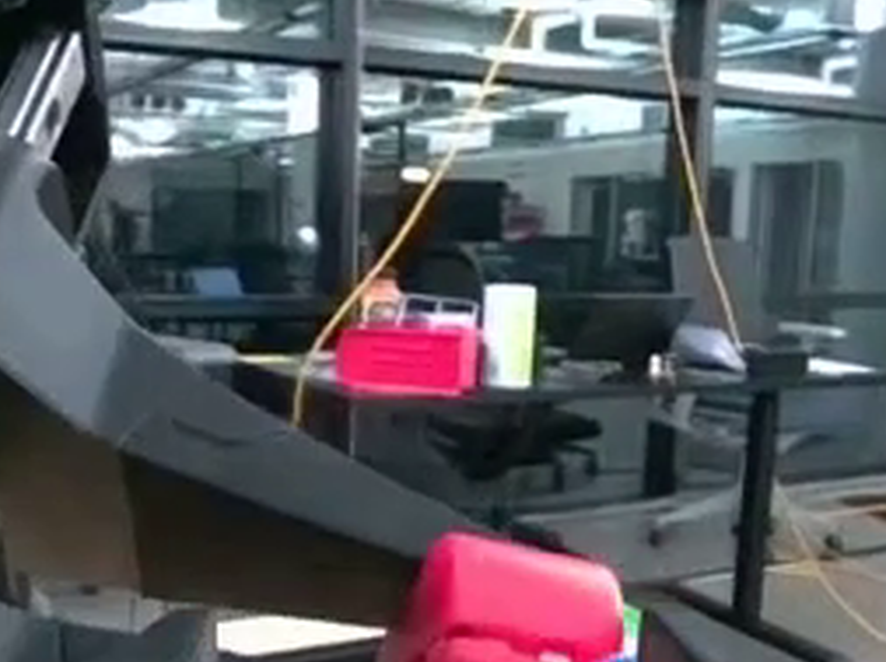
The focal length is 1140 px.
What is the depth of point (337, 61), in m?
3.756
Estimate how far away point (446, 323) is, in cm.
266.1
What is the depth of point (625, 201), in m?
4.226
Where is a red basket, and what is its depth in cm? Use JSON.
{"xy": [397, 355], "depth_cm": 267.8}
